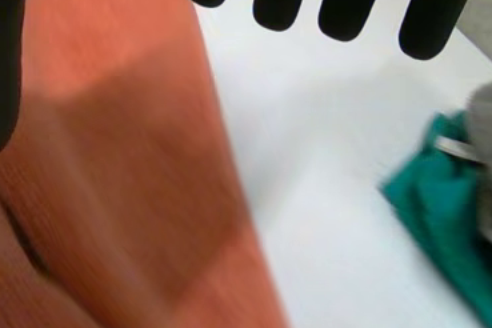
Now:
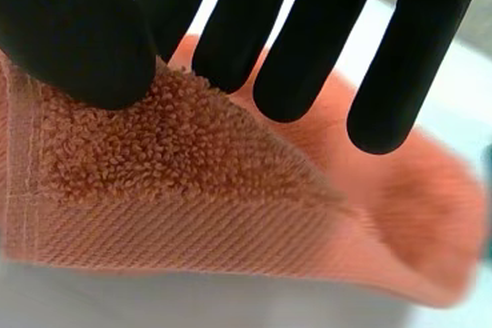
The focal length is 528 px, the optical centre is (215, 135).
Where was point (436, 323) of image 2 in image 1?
[302, 213]
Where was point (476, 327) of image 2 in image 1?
[339, 230]
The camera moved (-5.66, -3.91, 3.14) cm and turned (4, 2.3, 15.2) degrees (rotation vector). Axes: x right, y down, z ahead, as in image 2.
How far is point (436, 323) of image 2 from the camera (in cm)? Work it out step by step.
In image 1: (302, 213)
Lens distortion: small
Corrected for the turn = (302, 213) rotated by (-4, -2.3, -15.2) degrees = (304, 227)
Shift in x = 304 - 436 = -132 px
Pixels from centre = 304 - 215 = 89 px
Depth = (focal length × move right - pixels from centre × move ahead) / shift = (528 × (-5.66) - 89 × 3.14) / (-132) = (-2988.48 - 279.46) / (-132) = -3267.94 / (-132) = 24.8 cm
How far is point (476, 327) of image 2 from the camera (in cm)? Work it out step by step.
In image 1: (339, 230)
Lens distortion: small
Corrected for the turn = (339, 230) rotated by (-4, -2.3, -15.2) degrees = (344, 234)
Shift in x = 344 - 476 = -132 px
Pixels from centre = 344 - 215 = 129 px
Depth = (focal length × move right - pixels from centre × move ahead) / shift = (528 × (-5.66) - 129 × 3.14) / (-132) = (-2988.48 - 405.06) / (-132) = -3393.54 / (-132) = 25.7 cm
